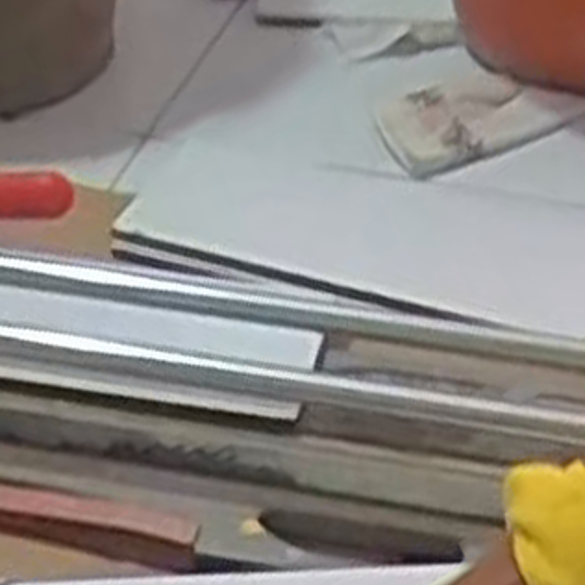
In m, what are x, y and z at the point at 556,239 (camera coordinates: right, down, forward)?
(0.153, -0.031, 0.861)

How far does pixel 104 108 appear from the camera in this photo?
103.1 centimetres

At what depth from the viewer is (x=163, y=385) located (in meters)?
0.67

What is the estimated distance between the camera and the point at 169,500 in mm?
656

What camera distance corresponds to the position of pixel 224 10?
1.10 metres

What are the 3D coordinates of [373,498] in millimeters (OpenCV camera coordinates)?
(36, 93, 662)

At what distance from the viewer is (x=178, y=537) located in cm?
63.9

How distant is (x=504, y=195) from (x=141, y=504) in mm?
351

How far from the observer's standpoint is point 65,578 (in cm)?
60.9

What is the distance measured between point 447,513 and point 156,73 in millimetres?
517

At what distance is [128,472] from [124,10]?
0.45m

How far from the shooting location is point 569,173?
92.5cm

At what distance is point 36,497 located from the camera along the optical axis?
0.66 metres

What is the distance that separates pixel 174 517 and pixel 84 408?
0.273 feet

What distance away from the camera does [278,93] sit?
3.318 ft

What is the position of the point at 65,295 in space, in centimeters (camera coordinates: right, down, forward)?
(-10.5, 0.1, 68.5)
